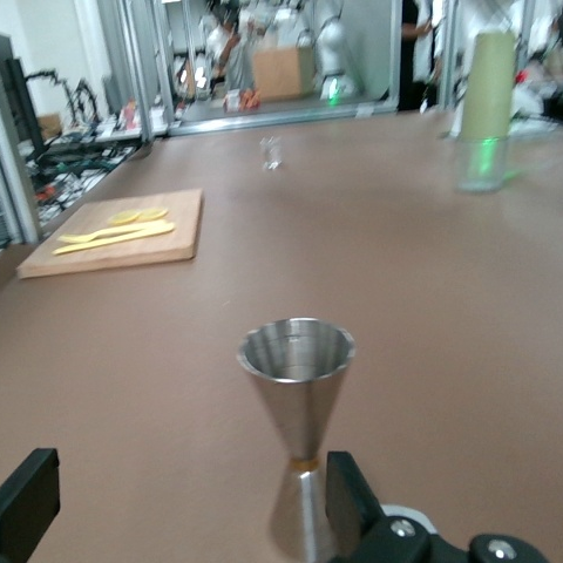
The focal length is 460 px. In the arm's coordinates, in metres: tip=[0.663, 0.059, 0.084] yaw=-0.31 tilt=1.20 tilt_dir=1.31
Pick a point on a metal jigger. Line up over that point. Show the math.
Metal jigger: pixel (296, 358)
Going straight down, the gripper lands: below the picture
Offset right in the picture ≈ 0.049 m
Offset up in the picture ≈ 0.097 m
Picture right, in the arm's axes = (cos(yaw), sin(yaw)) = (cos(-0.31), sin(-0.31)) = (0.952, -0.305)
Picture up, in the arm's axes = (-sin(yaw), cos(yaw)) = (0.305, 0.952)
Move = offset right × picture right + offset up × picture up = 0.049 × (0.952, -0.305) + 0.097 × (0.305, 0.952) = (0.076, 0.077) m
Target = tip + move = (0.663, 0.059) + (0.076, 0.077) = (0.739, 0.136) m
Distance to move = √(0.076² + 0.077²) = 0.108 m
Lined up already (within 0.02 m)? 0.108 ≥ 0.02, so no
